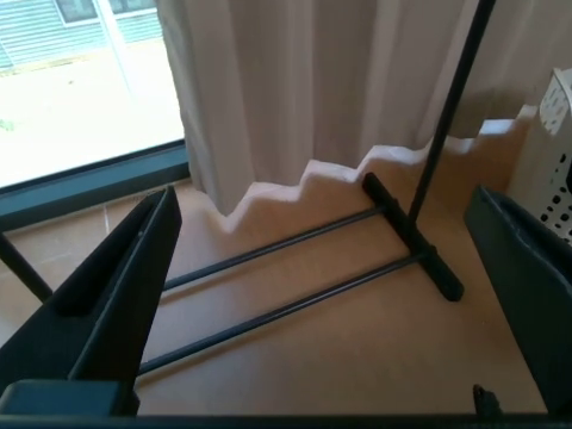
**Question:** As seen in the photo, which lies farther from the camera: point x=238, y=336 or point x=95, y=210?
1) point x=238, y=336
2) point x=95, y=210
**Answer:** 2) point x=95, y=210

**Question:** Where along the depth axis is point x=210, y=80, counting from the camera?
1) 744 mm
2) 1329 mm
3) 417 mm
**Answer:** 1) 744 mm

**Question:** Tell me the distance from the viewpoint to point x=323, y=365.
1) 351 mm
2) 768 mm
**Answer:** 2) 768 mm

